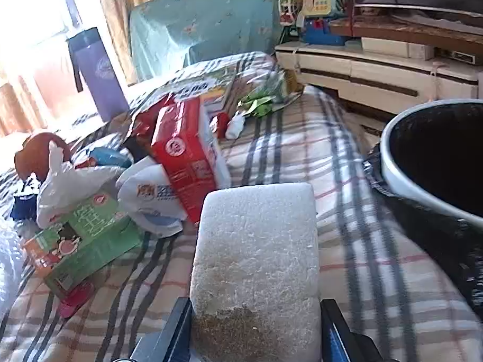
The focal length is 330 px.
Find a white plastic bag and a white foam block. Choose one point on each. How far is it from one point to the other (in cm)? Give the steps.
White plastic bag: pixel (65, 186), depth ~ 23.1 cm
White foam block: pixel (256, 263), depth ~ 11.8 cm
Offset across the image ~ 15.8 cm
Depth offset = 23.1 - 11.8 = 11.3 cm
Total distance = sqrt(offset across the image**2 + depth offset**2) = sqrt(15.8**2 + 11.3**2) = 19.4 cm
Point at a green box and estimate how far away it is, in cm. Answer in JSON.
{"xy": [94, 234], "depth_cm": 21.8}
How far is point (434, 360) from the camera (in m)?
0.12
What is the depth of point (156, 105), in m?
0.32
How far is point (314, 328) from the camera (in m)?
0.10
